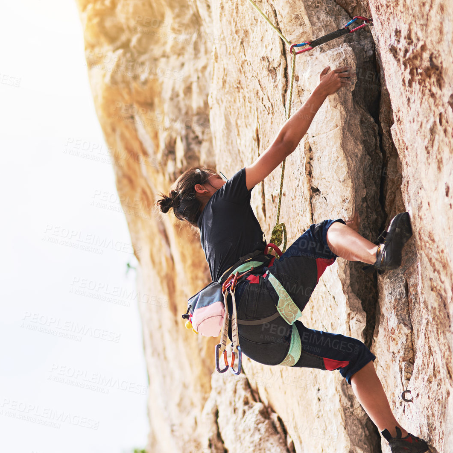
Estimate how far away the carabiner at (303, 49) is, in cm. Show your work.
Opposite edges: (290, 51), (314, 47)
Actual size ≈ 18.0 cm
Apparent size = √((314 − 290)² + (51 − 47)²) = 24 px
Focal length ≈ 1050 px
Depth = focal length × actual size / apparent size = 1050 × 18.0 / 24 = 787.5 cm
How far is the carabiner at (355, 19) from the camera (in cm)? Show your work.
Opposite edges: (348, 32), (371, 19)
Actual size ≈ 17.7 cm
Apparent size = √((371 − 348)² + (32 − 19)²) = 26 px
Depth = focal length × actual size / apparent size = 1050 × 17.7 / 26 = 714.8 cm
